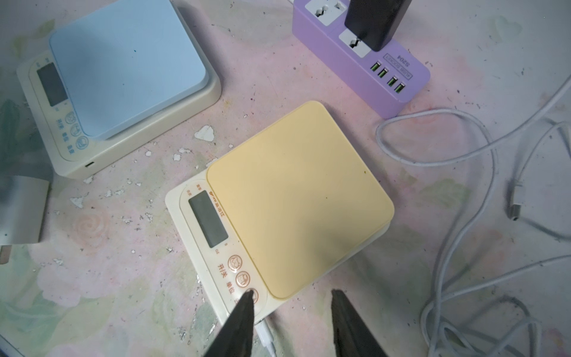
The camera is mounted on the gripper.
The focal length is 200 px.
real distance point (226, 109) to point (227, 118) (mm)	11
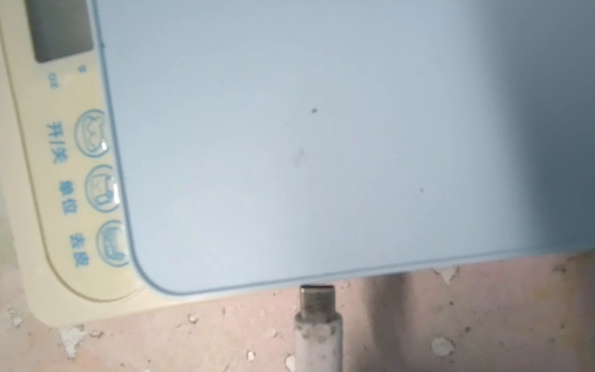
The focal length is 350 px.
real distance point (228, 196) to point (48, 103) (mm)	83
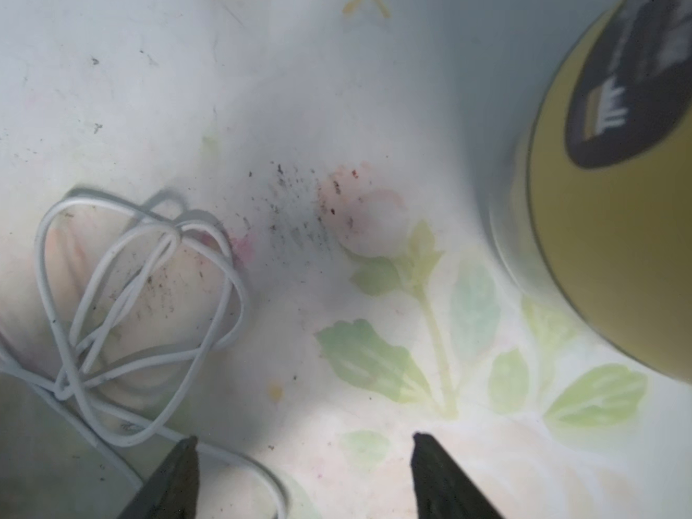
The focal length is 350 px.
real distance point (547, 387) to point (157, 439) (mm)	183
